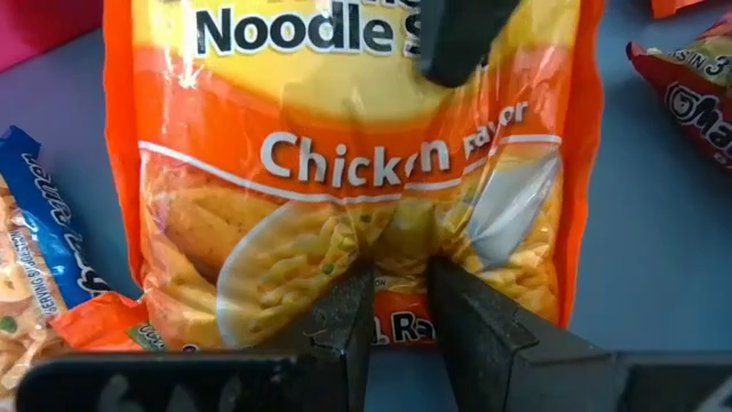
| farther object (the surface at (116, 366) | the surface at (661, 253)) | the surface at (661, 253) |
| sensor-to-surface at (240, 100) distance | 2.9 in |
| the surface at (231, 40) depth value | 2.9 in |
| viewer distance to the surface at (619, 179) | 4.6 in |
| the surface at (650, 335) distance from viewpoint | 4.0 in |
| distance from camera to the surface at (574, 313) | 4.1 in |
| d(the surface at (619, 179), the surface at (661, 253)) | 1.0 in |
| Euclidean the surface at (116, 366)–the surface at (240, 100) | 2.1 in |
